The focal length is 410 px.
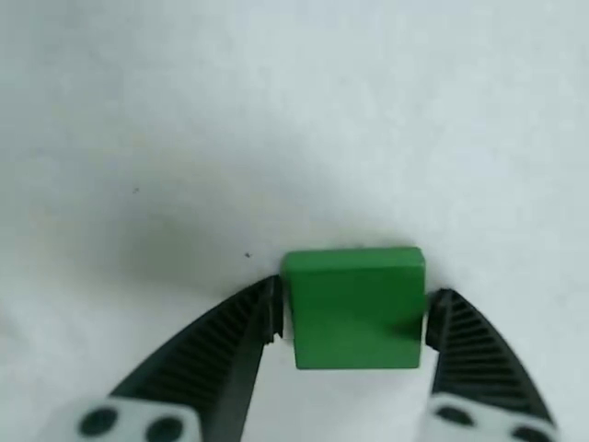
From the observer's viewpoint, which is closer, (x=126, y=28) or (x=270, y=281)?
(x=126, y=28)

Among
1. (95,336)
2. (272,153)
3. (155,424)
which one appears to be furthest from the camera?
(95,336)

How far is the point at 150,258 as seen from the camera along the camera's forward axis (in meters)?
0.108

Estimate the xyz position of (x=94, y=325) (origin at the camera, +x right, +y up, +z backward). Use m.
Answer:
(-0.061, -0.030, -0.120)

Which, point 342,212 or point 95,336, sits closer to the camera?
point 342,212

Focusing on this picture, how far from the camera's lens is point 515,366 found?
8.6cm

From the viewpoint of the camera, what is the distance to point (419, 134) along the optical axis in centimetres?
8.8

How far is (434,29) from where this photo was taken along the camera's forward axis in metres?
0.080

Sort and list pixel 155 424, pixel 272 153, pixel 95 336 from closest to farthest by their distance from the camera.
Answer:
pixel 155 424, pixel 272 153, pixel 95 336

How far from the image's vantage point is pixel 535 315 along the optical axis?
104 millimetres

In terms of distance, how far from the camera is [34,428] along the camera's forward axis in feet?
0.479

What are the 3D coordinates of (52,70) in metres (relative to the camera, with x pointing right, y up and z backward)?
(-0.054, 0.032, -0.089)

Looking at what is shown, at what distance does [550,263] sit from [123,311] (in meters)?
0.111

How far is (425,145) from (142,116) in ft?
0.204

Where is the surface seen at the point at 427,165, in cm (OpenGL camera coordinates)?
(2.7, 1.2, -9.1)

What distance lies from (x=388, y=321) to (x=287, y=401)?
0.045m

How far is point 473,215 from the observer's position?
0.095 meters

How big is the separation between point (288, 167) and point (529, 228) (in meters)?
0.057

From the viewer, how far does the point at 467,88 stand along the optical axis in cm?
8.3

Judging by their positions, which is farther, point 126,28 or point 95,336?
point 95,336

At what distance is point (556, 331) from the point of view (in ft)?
0.347

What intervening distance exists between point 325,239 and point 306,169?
0.018 meters

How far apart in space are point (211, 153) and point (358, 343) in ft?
0.198
